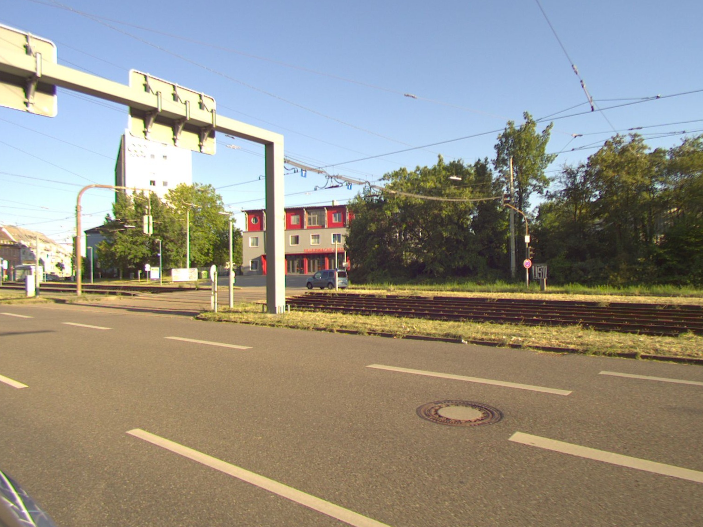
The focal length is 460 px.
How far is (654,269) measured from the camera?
101ft

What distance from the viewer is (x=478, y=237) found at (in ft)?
137

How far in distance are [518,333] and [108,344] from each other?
844 centimetres

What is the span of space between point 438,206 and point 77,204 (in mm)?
29120

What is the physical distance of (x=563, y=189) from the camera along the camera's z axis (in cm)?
3762

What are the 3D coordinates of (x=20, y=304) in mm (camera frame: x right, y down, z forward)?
(-16248, 1968, 23783)

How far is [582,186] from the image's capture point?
3465 centimetres

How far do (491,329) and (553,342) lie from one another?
77.5 inches

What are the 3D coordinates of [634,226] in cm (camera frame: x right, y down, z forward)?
(2682, -344, 4218)

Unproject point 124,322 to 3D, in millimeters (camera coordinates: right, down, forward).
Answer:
(-7072, 1795, 14905)

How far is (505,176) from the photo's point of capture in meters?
40.6

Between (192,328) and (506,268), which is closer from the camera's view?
(192,328)

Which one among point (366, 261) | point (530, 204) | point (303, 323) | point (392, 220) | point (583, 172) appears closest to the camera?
point (303, 323)

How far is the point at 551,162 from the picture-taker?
40281 millimetres

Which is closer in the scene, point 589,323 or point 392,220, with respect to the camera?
point 589,323

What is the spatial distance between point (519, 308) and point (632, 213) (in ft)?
74.9

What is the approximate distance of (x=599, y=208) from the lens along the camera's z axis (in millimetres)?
34307

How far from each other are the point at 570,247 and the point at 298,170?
26131 millimetres

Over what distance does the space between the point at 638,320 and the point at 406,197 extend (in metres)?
36.5

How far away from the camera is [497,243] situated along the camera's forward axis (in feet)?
146

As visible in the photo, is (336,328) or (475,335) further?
(336,328)

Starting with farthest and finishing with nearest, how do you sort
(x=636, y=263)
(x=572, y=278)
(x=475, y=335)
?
(x=572, y=278)
(x=636, y=263)
(x=475, y=335)

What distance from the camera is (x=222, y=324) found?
14.4 meters
